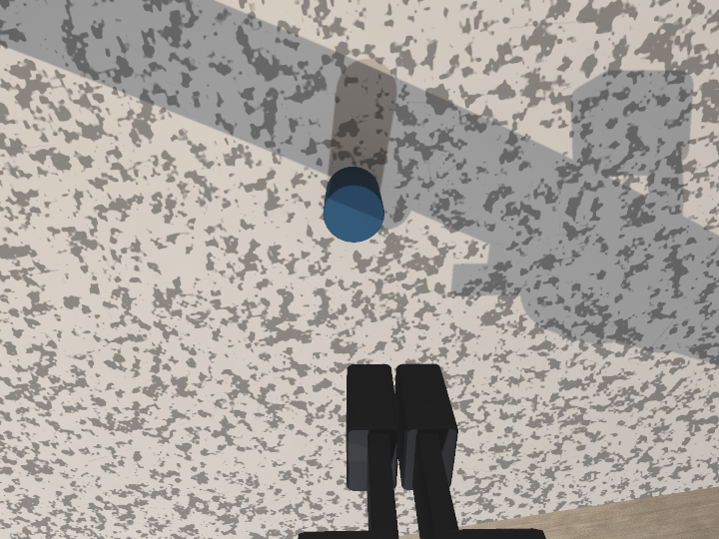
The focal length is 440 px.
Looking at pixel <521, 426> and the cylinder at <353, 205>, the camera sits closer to the cylinder at <353, 205>.
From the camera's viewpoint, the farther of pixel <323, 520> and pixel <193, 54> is pixel <323, 520>.
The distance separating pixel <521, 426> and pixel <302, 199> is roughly 225 mm.
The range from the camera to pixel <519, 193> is 238 mm.
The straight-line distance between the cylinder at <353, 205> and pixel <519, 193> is 96 mm.
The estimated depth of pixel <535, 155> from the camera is 229 mm.
